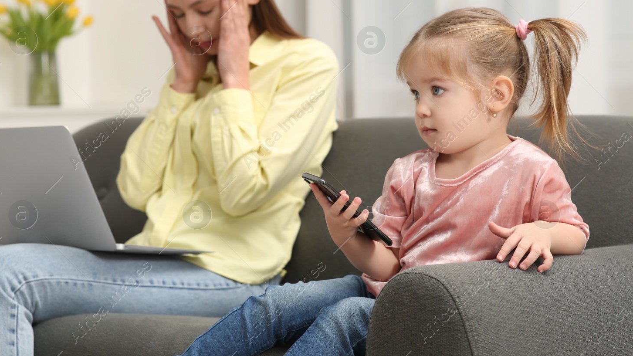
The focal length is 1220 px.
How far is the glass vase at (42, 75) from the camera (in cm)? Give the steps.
Endpoints: (44, 51), (43, 105)
Real size ≈ 22.9 cm
Apparent size = sqrt((44 - 43)^2 + (105 - 51)^2) = 54 px
Depth = focal length * real size / apparent size = 1220 * 22.9 / 54 = 517.4 cm
